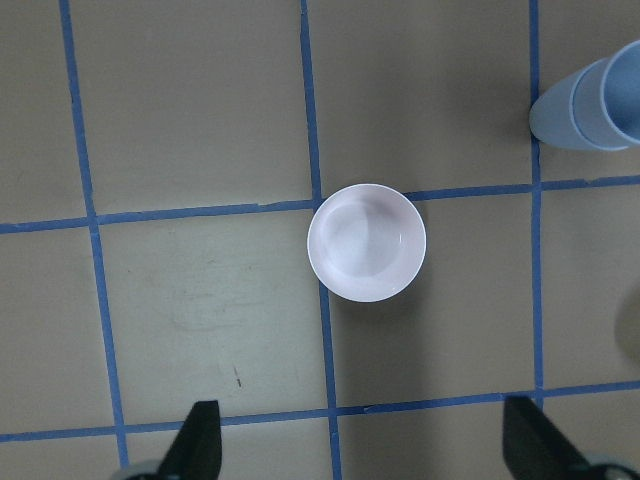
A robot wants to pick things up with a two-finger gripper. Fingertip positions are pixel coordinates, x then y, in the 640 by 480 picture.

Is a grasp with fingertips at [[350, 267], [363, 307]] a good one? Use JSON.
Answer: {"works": true}

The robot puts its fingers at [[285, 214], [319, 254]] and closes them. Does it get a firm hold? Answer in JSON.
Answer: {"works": false, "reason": "finger_hits_object"}

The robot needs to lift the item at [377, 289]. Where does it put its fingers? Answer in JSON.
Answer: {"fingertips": [[381, 238], [437, 244]]}

